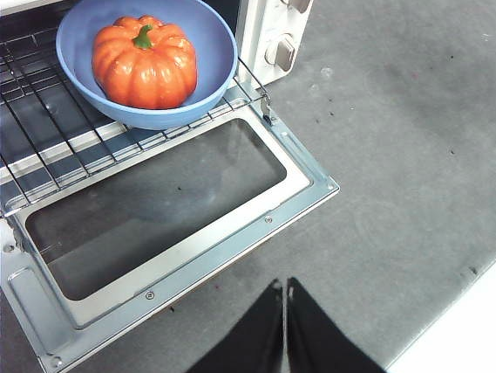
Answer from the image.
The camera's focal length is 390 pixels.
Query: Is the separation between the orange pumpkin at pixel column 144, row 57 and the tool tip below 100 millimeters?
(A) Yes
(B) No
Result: B
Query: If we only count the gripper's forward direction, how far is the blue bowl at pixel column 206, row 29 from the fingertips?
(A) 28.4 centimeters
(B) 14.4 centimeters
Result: A
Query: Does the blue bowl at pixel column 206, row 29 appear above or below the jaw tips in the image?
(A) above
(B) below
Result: A
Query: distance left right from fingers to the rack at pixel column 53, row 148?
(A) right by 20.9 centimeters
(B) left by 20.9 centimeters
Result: B
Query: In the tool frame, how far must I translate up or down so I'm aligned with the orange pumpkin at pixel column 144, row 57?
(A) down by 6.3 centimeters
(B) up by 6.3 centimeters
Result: B
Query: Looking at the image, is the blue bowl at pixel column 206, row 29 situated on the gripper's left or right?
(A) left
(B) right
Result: A
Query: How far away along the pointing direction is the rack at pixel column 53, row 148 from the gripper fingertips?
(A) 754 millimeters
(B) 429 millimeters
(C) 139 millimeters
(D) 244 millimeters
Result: D
